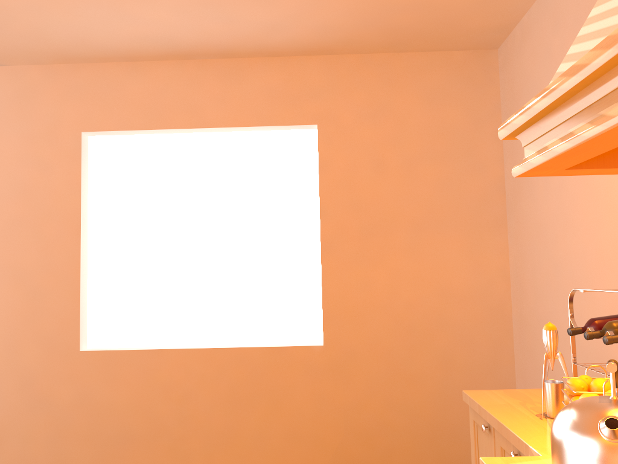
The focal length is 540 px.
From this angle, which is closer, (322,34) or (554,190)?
(554,190)

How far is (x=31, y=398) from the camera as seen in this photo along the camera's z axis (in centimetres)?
325

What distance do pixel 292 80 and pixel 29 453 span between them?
2.78 m

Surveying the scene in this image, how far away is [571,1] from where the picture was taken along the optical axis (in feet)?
7.80

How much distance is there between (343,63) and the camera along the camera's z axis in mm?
3363

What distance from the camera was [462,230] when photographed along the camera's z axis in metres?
3.26

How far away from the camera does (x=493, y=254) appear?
3249 mm

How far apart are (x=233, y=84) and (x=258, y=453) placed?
7.42 ft

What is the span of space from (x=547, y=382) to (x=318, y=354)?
1728 millimetres

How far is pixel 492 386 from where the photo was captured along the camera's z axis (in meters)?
3.19

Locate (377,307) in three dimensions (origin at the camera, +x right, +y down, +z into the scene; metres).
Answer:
(0.41, 0.46, 3.24)

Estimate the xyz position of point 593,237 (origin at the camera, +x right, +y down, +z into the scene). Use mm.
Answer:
(1189, 21, 2236)

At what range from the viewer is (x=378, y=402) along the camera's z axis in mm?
3198

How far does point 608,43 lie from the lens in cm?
80

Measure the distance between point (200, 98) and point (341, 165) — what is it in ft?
3.23

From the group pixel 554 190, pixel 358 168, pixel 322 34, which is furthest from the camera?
pixel 358 168

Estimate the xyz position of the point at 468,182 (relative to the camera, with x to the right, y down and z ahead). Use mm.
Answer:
(977, -306, 3287)

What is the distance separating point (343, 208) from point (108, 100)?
163 centimetres

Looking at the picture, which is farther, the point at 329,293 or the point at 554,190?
the point at 329,293

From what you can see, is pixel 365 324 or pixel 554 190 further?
pixel 365 324

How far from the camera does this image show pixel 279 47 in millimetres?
3239

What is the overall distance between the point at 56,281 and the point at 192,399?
1110 mm

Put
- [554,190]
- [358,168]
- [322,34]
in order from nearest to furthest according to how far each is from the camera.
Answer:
[554,190] < [322,34] < [358,168]
